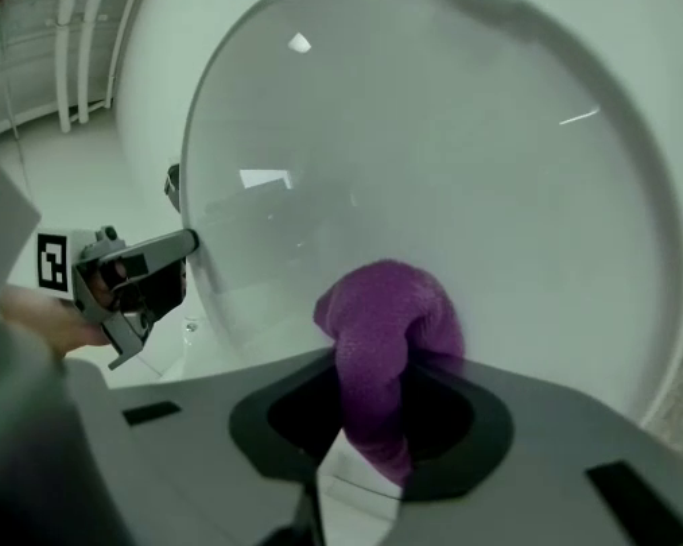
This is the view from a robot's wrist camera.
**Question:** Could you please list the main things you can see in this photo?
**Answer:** Purple cloth, two grippers, large round glossy object, hand, overhead pipes

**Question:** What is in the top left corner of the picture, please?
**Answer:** White pipes near the ceiling

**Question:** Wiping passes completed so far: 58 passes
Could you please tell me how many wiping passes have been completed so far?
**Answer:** So far, 58 passes have been completed.

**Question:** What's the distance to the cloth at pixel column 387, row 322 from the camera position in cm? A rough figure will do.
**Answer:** Approximately 8 centimetres.

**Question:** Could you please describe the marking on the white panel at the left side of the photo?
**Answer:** It is a square black-and-white marker with a blocky pattern.

